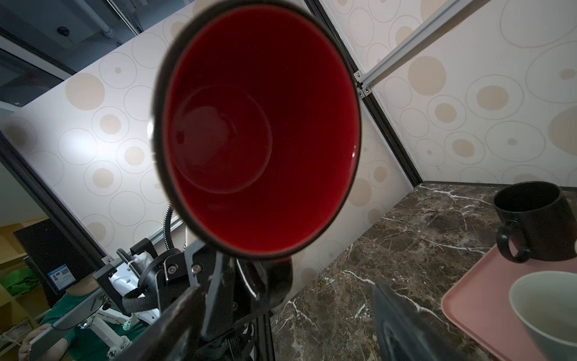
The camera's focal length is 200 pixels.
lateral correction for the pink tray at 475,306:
right
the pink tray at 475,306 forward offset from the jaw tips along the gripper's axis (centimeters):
14.9
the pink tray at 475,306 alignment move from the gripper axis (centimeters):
right 32.1; down 24.8
